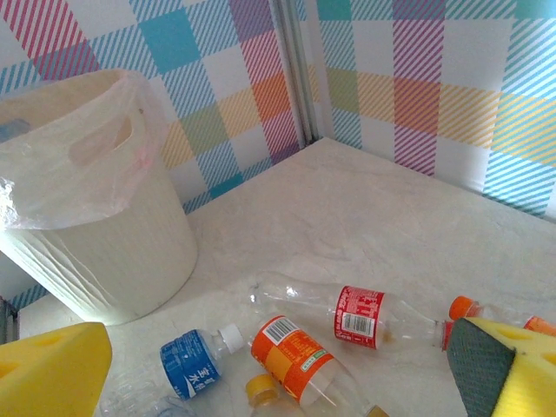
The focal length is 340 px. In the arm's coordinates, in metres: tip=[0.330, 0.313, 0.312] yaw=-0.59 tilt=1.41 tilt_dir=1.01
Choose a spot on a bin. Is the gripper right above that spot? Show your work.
Bin: at (95, 226)
Where the gripper would land: below the image
Offset right in the image ≈ -0.240 m
Offset up in the image ≈ 0.256 m
Image right, in the arm's axes = (cos(yaw), sin(yaw)) = (cos(-0.59), sin(-0.59)) = (0.831, -0.556)
Image up, in the arm's axes = (-sin(yaw), cos(yaw)) = (0.556, 0.831)
Move = offset right * image right + offset up * image up = -0.240 * (0.831, -0.556) + 0.256 * (0.556, 0.831) = (-0.057, 0.346) m
New position = tip + move = (0.330, 0.313) + (-0.057, 0.346) = (0.273, 0.659) m
Length of the move = sqrt((-0.057)^2 + 0.346^2) = 0.351 m
Lined up (within 0.02 m)? 0.351 >= 0.02, so no
